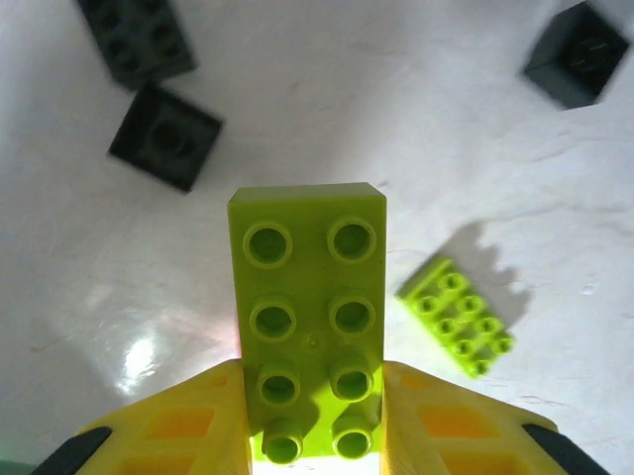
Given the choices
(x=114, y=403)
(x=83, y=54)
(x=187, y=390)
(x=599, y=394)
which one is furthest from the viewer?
(x=599, y=394)

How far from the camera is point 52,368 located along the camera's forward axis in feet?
0.563

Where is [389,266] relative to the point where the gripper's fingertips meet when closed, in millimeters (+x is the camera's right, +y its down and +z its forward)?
(38, -21, 100)

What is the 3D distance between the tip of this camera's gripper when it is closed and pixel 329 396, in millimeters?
7

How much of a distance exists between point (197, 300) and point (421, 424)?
13.4 centimetres

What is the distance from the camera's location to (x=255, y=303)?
0.266ft

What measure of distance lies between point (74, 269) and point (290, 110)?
0.116 m

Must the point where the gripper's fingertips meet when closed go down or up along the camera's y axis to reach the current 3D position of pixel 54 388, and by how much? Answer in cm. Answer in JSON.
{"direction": "down", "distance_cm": 3.2}

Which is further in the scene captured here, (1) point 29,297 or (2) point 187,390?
(1) point 29,297

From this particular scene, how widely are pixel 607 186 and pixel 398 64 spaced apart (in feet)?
0.440

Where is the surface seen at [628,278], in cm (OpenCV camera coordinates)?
(18.2, 2.3, 22.1)

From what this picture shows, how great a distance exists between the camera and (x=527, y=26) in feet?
0.603

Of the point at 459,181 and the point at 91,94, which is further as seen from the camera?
the point at 459,181

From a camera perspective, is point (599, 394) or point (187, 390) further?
point (599, 394)

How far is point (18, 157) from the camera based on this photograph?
155 mm

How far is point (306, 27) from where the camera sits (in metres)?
0.166

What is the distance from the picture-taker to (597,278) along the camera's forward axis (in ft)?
0.712

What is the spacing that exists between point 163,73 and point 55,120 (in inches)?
1.93

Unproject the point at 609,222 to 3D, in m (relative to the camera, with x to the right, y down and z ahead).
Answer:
(0.164, -0.009, 0.212)

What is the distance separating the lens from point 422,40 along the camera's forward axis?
176mm

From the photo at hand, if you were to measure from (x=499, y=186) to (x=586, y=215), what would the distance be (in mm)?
57

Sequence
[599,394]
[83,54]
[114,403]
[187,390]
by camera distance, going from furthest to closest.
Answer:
[599,394] → [114,403] → [83,54] → [187,390]

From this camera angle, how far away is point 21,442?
17.5cm

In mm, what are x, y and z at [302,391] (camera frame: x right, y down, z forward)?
(-2, 34, 86)

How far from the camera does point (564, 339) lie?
0.722ft

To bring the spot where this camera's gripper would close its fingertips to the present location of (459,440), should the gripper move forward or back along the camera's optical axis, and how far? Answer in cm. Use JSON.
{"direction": "back", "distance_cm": 3.4}

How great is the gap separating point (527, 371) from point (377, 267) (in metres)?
0.189
